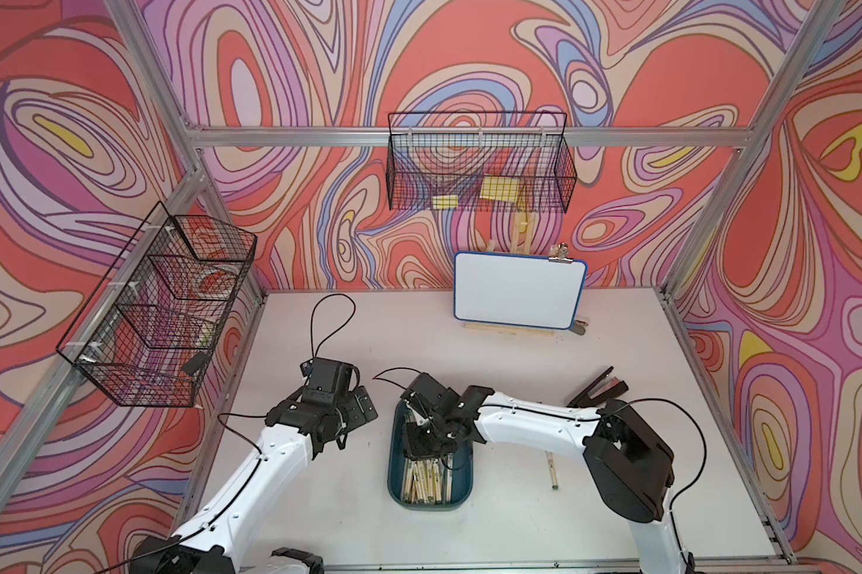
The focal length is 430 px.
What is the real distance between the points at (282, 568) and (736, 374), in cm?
100.5
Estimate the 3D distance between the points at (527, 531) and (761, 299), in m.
0.685
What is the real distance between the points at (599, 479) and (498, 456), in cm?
42.5
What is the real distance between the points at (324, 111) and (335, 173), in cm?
14.1
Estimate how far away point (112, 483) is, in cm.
73.0
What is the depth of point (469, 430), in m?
0.645
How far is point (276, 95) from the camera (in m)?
0.867
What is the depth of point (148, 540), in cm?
41.8
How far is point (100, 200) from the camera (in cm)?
70.1
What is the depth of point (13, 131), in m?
0.559
